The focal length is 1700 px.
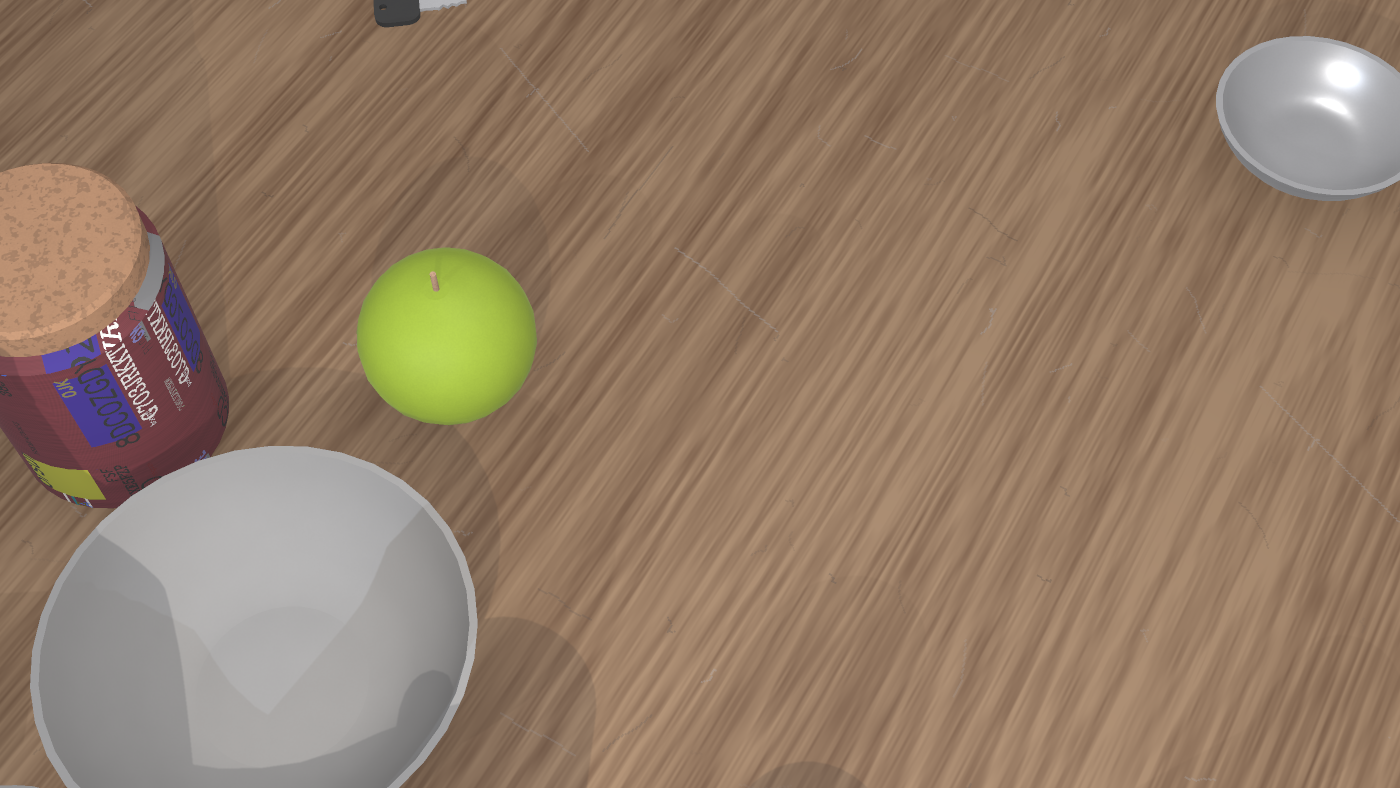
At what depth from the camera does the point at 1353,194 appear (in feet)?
2.46

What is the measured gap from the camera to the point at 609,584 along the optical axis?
2.238ft

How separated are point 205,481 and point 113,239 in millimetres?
102

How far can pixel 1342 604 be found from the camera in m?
0.68

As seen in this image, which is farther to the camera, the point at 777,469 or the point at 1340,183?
the point at 1340,183

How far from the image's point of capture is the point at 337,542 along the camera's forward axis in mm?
673

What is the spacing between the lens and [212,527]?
668 mm

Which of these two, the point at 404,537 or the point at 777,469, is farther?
the point at 777,469

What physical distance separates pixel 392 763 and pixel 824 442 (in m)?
0.22

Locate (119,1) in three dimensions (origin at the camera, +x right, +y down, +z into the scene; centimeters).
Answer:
(-29.1, -19.7, 85.3)

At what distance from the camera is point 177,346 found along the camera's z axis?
65.3 centimetres

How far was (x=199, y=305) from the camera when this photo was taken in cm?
75.5

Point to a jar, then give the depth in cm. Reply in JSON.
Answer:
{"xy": [97, 341], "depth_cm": 61.2}

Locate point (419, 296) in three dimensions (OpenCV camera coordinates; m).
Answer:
(-0.111, -0.039, 0.674)

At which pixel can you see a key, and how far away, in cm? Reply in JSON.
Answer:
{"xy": [407, 10], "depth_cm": 84.5}

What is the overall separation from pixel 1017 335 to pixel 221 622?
1.166 ft

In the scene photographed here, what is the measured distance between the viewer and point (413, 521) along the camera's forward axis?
0.65 meters

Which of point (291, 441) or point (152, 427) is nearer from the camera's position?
point (152, 427)
